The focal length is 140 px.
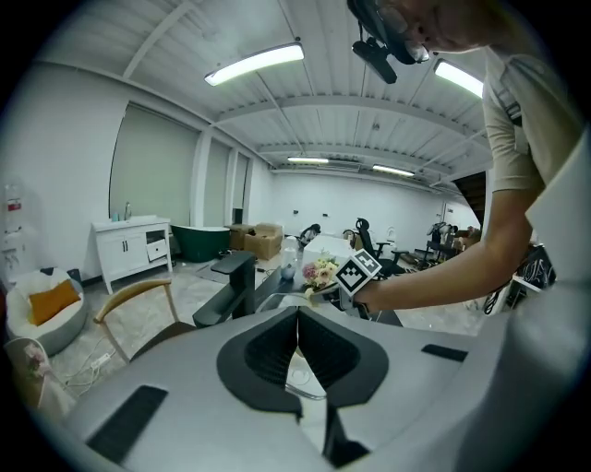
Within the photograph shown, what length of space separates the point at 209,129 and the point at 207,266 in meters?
2.801

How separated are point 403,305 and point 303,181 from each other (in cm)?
494.1

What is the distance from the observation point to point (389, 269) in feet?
5.551

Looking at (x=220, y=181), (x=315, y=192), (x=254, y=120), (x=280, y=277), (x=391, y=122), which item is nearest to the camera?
(x=280, y=277)

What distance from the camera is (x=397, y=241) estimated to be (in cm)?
417.8

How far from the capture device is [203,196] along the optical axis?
2.559m

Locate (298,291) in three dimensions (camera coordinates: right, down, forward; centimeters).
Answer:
(1.5, 20.5, 48.8)

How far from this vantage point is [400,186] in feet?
12.650

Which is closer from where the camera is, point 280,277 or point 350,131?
point 280,277

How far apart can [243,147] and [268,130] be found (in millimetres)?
1029

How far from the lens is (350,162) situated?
11.910 ft

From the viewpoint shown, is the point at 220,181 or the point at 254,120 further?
the point at 220,181

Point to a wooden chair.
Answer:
[128, 303]

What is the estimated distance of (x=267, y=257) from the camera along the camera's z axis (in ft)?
8.959

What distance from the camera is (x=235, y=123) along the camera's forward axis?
2.430 m

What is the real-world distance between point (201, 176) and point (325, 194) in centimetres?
365.1

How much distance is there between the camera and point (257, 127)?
265.6 centimetres

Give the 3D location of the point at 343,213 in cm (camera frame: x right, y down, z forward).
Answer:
(166.1, -75.7, 450.2)
